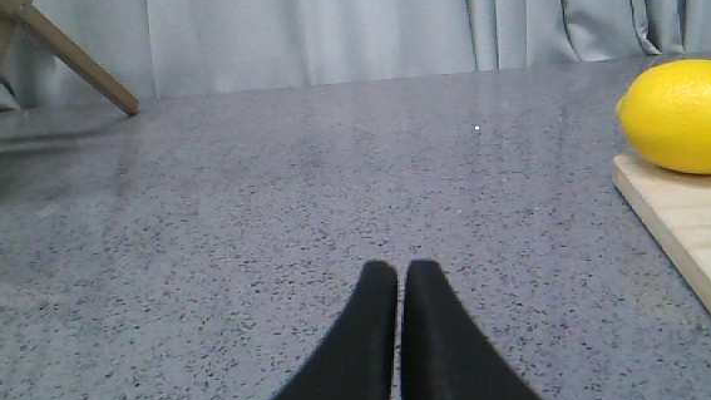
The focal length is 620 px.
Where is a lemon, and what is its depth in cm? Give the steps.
Pixel: (706, 117)
Edge pixels: (708, 60), (708, 173)
Span in pixels = 173 − 60 = 113 px
Physical span ≈ 6.2 cm
Distance = focal length × physical span / span in pixels = 620 × 6.2 / 113 = 34.0 cm
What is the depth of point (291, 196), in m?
0.427
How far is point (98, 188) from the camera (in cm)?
47.7
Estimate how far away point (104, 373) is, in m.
0.269
